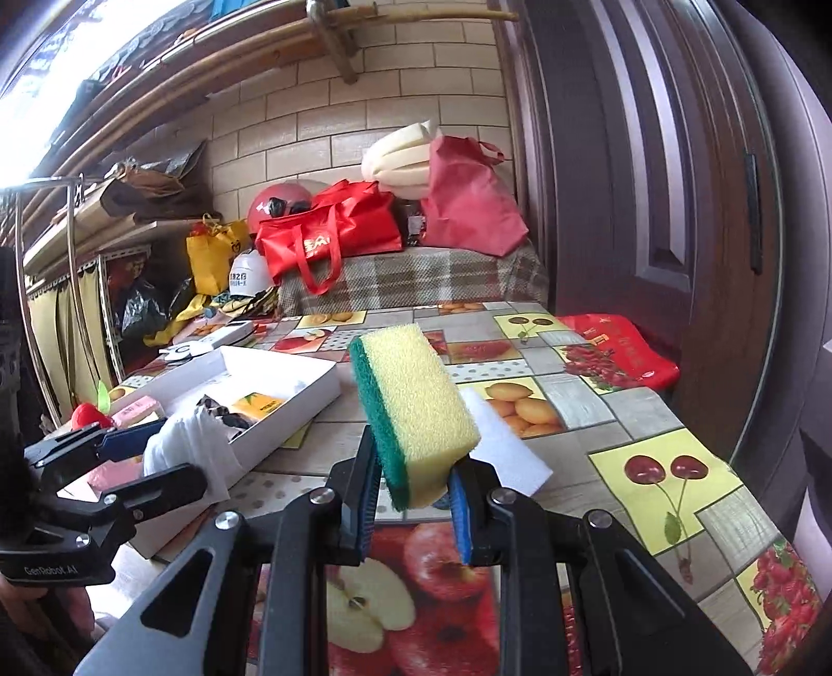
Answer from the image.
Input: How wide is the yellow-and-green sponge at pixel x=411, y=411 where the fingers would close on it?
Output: roughly 2.9cm
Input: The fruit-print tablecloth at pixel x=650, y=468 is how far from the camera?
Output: roughly 20.2cm
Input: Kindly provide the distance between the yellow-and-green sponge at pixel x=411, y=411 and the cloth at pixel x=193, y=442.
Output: roughly 10.2cm
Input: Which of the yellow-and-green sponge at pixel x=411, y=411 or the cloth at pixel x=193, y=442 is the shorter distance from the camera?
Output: the yellow-and-green sponge
